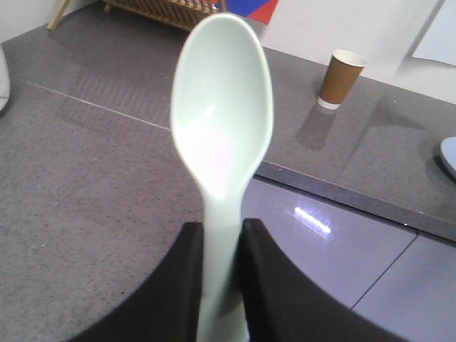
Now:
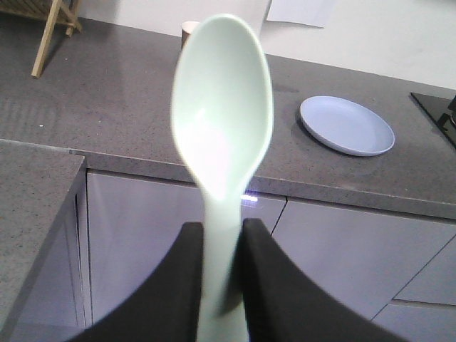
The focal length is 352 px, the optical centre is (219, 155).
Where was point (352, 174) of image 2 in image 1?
out of view
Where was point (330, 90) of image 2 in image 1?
out of view
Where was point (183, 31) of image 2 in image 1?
[335, 60]
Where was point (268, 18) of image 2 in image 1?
[413, 55]
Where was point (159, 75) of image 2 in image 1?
[299, 95]
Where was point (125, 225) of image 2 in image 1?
hidden
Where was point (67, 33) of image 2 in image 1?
hidden
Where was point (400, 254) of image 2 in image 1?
out of view
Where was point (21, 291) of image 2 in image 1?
hidden
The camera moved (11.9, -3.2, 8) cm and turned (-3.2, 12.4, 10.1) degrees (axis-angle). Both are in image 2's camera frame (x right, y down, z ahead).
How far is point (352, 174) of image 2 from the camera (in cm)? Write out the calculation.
Same point in image 1: out of view, so can't triangulate
Estimated depth ≈ 72.8 cm
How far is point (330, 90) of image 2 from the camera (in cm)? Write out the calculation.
Same point in image 1: out of view, so can't triangulate
Estimated depth ≈ 101.4 cm
